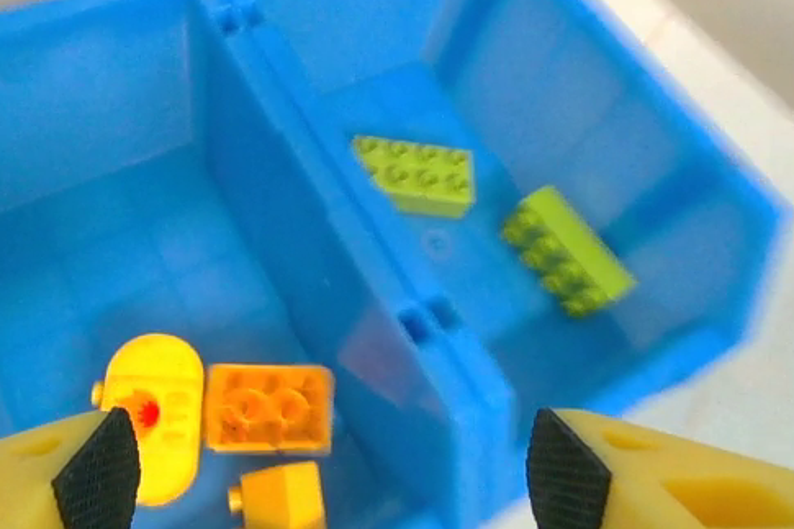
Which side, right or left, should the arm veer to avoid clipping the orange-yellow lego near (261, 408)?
right
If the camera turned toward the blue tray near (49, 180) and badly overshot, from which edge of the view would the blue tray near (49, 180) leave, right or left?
right
